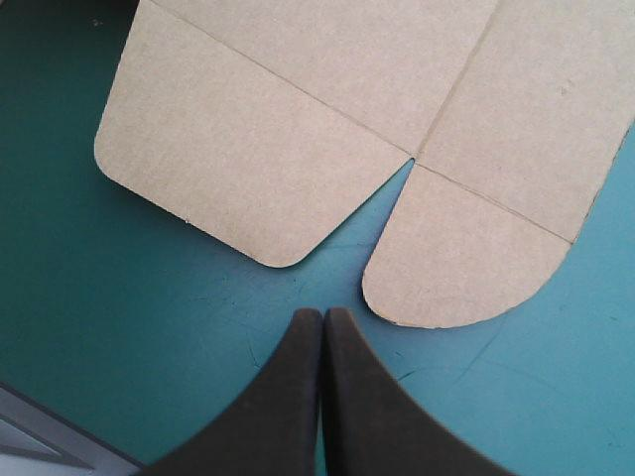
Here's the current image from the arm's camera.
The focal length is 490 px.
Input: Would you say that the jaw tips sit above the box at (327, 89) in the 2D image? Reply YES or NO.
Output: NO
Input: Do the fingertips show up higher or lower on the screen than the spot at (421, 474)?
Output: higher
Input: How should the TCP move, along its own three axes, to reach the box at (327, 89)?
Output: 4 millimeters right, 42 millimeters up, 174 millimeters forward
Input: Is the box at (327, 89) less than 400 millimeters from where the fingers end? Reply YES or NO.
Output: YES
